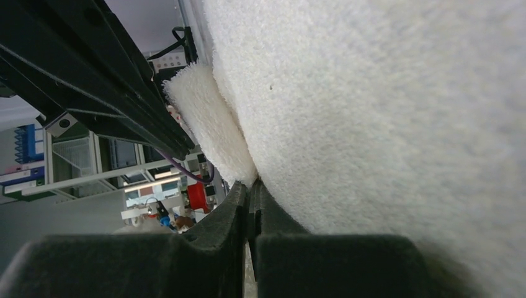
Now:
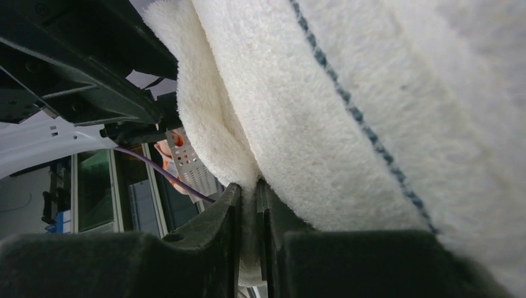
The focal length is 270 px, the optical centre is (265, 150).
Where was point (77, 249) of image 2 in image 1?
on the gripper
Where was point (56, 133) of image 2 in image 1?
hidden
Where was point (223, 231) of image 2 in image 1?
on the gripper
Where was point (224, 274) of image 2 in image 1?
on the gripper
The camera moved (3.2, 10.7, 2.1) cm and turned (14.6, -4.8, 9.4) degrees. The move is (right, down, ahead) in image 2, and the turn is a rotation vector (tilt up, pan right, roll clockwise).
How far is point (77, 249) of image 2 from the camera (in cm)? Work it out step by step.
Match in image 1: it moves with the camera, so can't triangulate
Depth by eye ≈ 3.3 cm
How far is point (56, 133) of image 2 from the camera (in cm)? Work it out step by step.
Match in image 1: hidden, so can't triangulate
Depth by eye ≈ 38.9 cm
